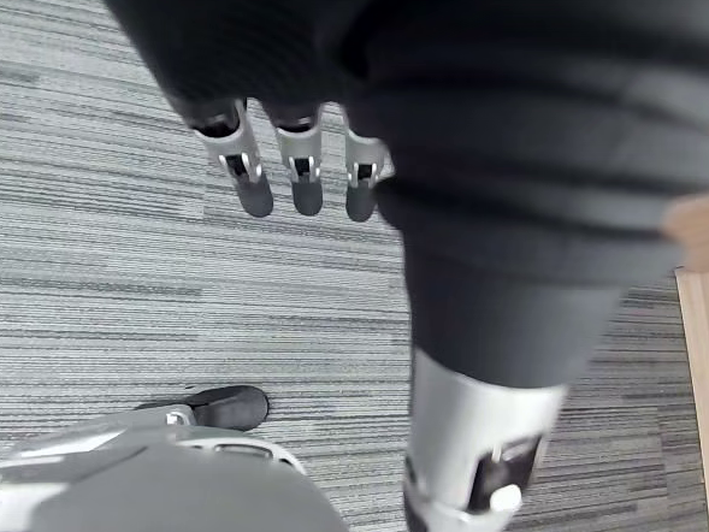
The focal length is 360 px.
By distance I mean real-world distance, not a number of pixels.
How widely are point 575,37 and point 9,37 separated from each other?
2.999 feet

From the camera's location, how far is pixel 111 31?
2.196 ft

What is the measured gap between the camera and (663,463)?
2.534 ft

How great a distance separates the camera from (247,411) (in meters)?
0.565

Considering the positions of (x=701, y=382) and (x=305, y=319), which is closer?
(x=305, y=319)

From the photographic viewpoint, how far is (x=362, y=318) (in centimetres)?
66.2

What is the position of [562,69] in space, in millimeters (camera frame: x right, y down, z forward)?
(20, -19, 35)

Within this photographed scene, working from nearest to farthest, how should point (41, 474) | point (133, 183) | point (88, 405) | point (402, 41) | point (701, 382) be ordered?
point (402, 41), point (41, 474), point (88, 405), point (133, 183), point (701, 382)

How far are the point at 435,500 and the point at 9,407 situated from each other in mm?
682

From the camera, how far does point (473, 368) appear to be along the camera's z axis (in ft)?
0.202

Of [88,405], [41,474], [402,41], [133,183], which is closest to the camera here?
[402,41]

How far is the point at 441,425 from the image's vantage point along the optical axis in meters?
0.067

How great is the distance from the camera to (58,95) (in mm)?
622

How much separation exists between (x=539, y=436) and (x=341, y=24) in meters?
0.075

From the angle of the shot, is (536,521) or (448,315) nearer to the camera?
(448,315)

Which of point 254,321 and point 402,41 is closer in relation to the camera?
point 402,41

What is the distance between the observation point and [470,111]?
1.55 inches

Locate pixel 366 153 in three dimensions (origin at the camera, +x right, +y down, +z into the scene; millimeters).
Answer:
(5, -44, 145)

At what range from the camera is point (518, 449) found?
0.066 m

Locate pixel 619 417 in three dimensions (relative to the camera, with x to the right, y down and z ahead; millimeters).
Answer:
(573, 327, 767)

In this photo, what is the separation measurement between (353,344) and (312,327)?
0.080 meters

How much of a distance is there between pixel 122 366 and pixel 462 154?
65.1cm

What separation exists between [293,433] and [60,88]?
693 millimetres
